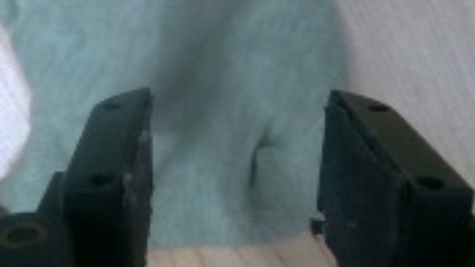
Q1. What's the distance to the fabric at (176, 90) from the camera position (millimeters)? A rough figure will do. Use a full sentence.
A1. The estimated depth of the fabric at (176, 90) from the camera is 143 mm.

Q2. Give me the direct distance from the spot at (473, 230) to the spot at (432, 88). Give it in millimeters. A rough figure will do. Use a full sentence.
A2. The distance of the spot at (473, 230) from the spot at (432, 88) is about 96 mm.

Q3. Work out how far the spot at (432, 88) is from the camera's viewpoint. Give it in millimeters. A rough figure will do. Use a full sentence.
A3. In camera coordinates, the spot at (432, 88) has a depth of 165 mm.

